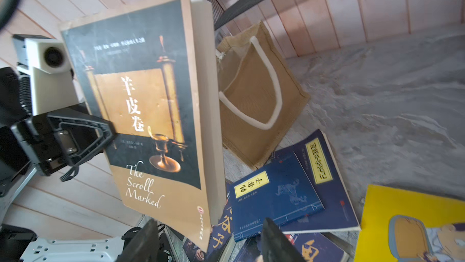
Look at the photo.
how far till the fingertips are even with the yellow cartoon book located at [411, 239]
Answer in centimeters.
8.0 centimeters forward.
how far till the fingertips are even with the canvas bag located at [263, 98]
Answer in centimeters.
34.1 centimeters forward.
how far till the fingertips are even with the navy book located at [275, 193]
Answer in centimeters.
21.3 centimeters forward.
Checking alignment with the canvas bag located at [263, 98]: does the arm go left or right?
Right, that's it.
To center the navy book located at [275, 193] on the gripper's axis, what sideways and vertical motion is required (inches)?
Aligning the claw with the navy book located at [275, 193] in the gripper's own frame takes 5.4 inches right and 7.4 inches down.
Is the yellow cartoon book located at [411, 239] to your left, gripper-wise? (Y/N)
N.
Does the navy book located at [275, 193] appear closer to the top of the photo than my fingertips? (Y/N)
Y.
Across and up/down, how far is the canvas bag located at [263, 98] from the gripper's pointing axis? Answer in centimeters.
It's 12.4 centimeters right and 3.1 centimeters down in the gripper's frame.
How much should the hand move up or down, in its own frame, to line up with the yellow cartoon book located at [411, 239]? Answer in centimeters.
You'd move 12.9 centimeters down.
